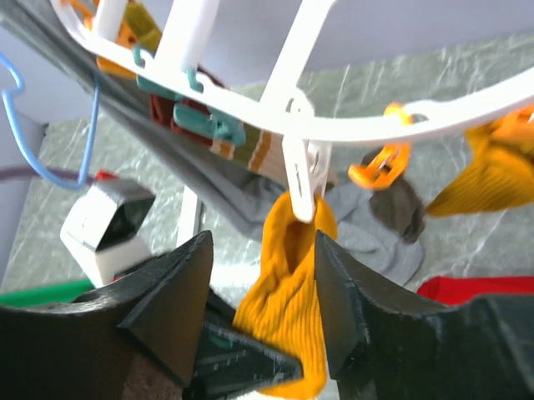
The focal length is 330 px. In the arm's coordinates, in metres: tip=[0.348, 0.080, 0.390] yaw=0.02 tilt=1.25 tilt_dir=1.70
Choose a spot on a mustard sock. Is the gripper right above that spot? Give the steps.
Mustard sock: at (279, 314)
Spot straight below the gripper: (300, 261)
Offset right in the picture: about -0.017 m
Offset up in the picture: about -0.032 m
Picture right, in the arm's axes = (cos(yaw), sin(yaw)) = (cos(0.02), sin(0.02)) = (1.000, 0.020)
Picture up, in the arm's axes = (-sin(yaw), cos(yaw)) = (-0.020, 1.000)
Move = offset right * picture right + offset up * picture up = -0.017 * (1.000, 0.020) + (-0.032) * (-0.020, 1.000) = (-0.016, -0.032) m
Goal = tip + move = (0.348, 0.080) + (-0.016, -0.032) = (0.332, 0.048) m
Distance to move = sqrt((-0.016)^2 + (-0.032)^2) = 0.036 m
Lined up (within 0.02 m)? 0.036 >= 0.02, so no
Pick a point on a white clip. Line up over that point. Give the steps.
White clip: at (306, 157)
Spot straight below the gripper: (300, 261)
Offset right in the picture: about 0.020 m
Offset up in the picture: about 0.042 m
Picture right, in the arm's axes = (cos(yaw), sin(yaw)) = (cos(0.02), sin(0.02)) = (1.000, 0.020)
Picture up, in the arm's axes = (-sin(yaw), cos(yaw)) = (-0.020, 1.000)
Move = offset right * picture right + offset up * picture up = 0.020 * (1.000, 0.020) + 0.042 * (-0.020, 1.000) = (0.019, 0.042) m
Goal = tip + move = (0.348, 0.080) + (0.019, 0.042) = (0.367, 0.122) m
Distance to move = sqrt(0.019^2 + 0.042^2) = 0.046 m
Lined up already (within 0.02 m)? 0.046 >= 0.02, so no
